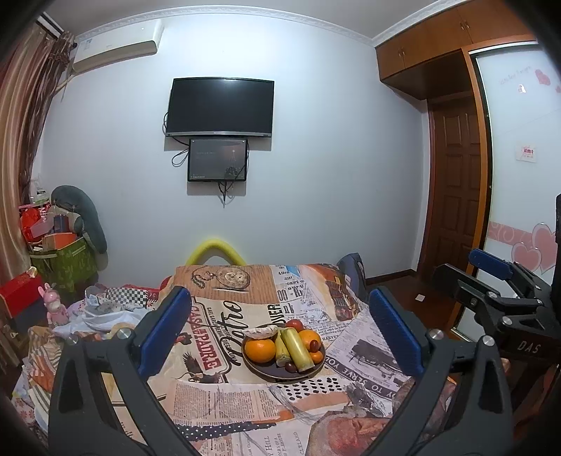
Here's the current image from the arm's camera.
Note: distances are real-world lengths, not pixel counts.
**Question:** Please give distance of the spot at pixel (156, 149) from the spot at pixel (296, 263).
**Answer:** They're about 4.5 feet apart.

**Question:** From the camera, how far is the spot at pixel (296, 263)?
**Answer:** 5.6 feet or so.

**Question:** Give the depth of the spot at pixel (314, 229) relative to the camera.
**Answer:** Around 5.5 feet.

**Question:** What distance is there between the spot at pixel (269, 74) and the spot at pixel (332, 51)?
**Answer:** Close to 2.2 feet.

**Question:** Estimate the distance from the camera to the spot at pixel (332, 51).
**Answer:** It's about 4.6 feet away.

